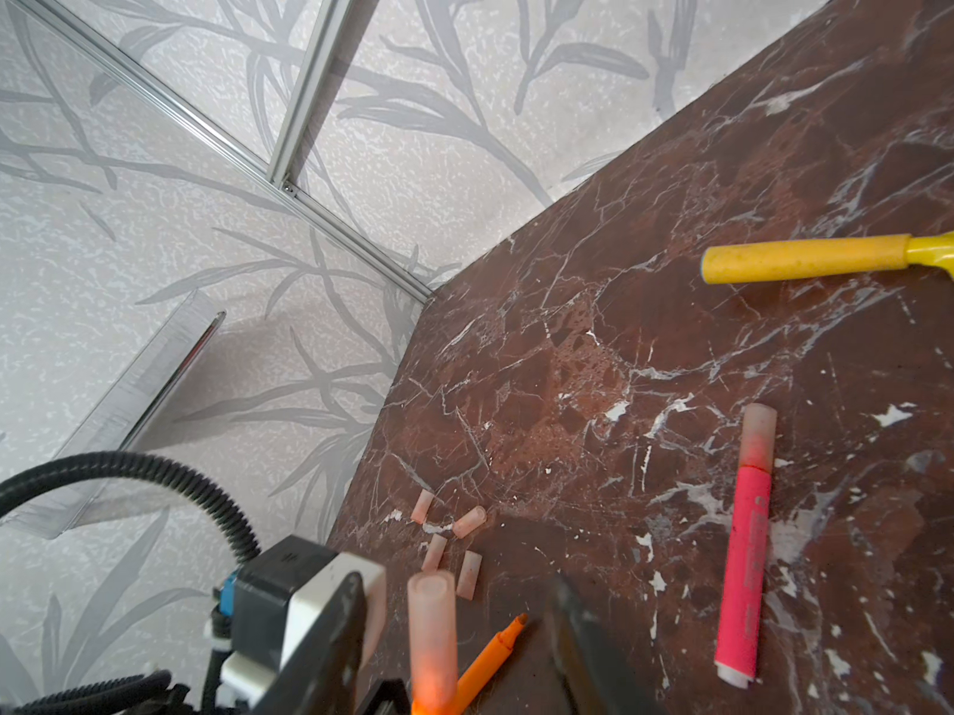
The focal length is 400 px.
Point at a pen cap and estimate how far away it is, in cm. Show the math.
Position in the image: (759, 418)
Edge pixels: (755, 466), (761, 404)
Span in pixels = sqrt((761 - 755)^2 + (466 - 404)^2) = 62 px
Physical span: about 3.5 cm
Distance from the camera = focal length * physical span / span in pixels = 400 * 3.5 / 62 = 22.6 cm
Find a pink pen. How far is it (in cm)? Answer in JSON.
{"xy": [736, 653], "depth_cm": 18.9}
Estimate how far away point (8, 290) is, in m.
0.594
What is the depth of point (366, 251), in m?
0.915
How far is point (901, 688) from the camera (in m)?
0.156
